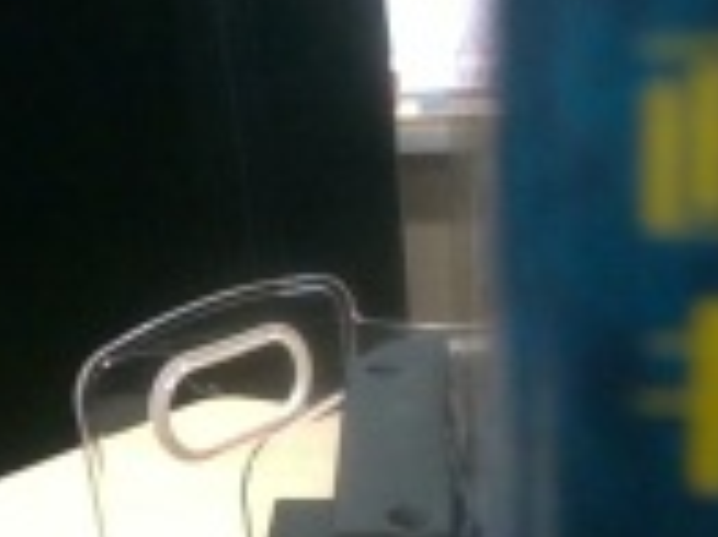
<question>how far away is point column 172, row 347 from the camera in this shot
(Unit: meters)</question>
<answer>0.428 meters</answer>
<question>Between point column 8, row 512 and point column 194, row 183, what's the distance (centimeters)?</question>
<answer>115.8 centimeters</answer>
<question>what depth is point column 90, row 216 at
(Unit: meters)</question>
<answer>1.742 meters</answer>
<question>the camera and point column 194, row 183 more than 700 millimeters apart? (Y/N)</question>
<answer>Y</answer>
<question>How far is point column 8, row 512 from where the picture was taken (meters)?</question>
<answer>0.673 meters</answer>
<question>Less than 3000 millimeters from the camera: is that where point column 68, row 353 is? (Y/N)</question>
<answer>Y</answer>
